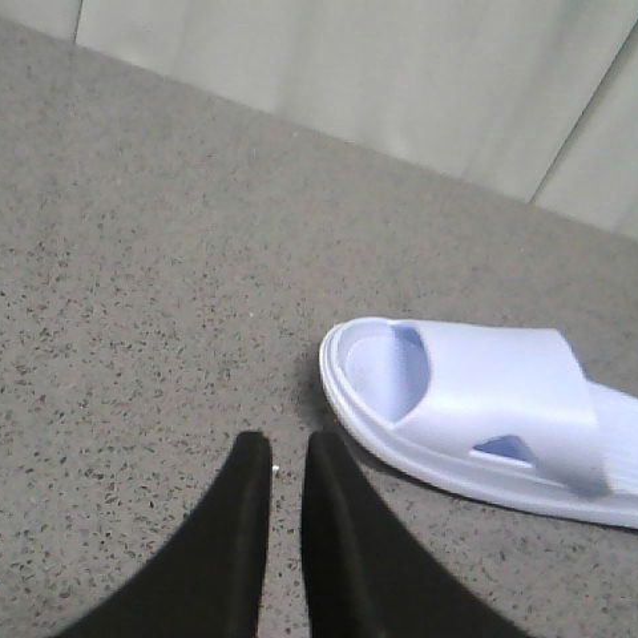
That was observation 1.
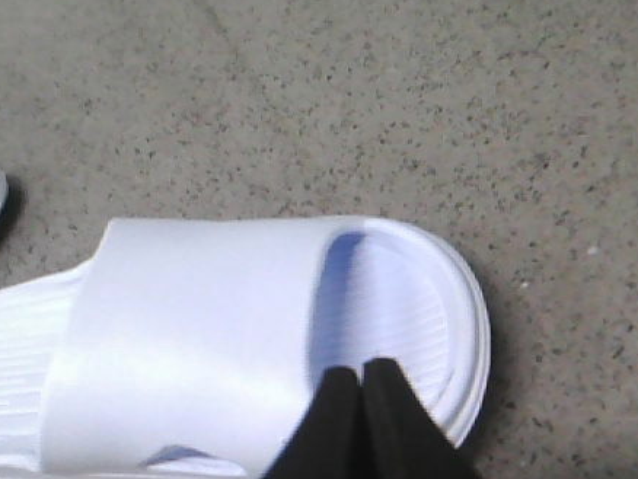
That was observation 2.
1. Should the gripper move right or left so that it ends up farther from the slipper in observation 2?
Right.
